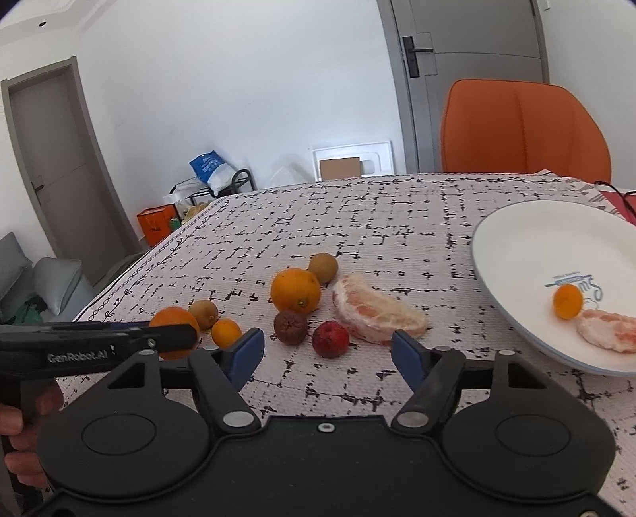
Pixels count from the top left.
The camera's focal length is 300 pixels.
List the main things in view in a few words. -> Grippers, hand, assorted fruit, white plate, patterned tablecloth, orange chair, grey doors, sofa, bags
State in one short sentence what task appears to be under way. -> Fruit seems to be being picked up from the table and put on a plate.
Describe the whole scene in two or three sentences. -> A black gripper with blue-tipped jaws faces a table covered in a white cloth with dark, broken lines, where several round fruits and a pale pink peeled segment lie. A white plate on the right holds a small orange fruit and another pinkish piece, and a second black gripper held by a hand reaches in from the left. Behind the table are an orange chair, white walls and two grey doors.
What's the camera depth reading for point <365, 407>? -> About 15.9 cm
